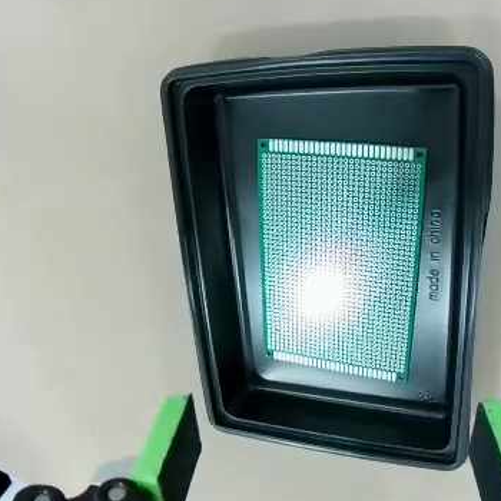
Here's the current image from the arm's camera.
the green board at x=342, y=203 breadth: 7.8 cm
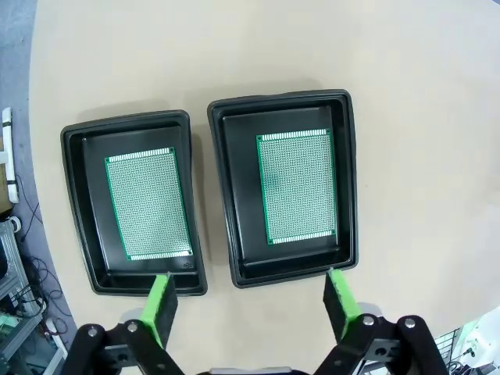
the perforated green BCB at x=295, y=159 breadth: 7.9 cm
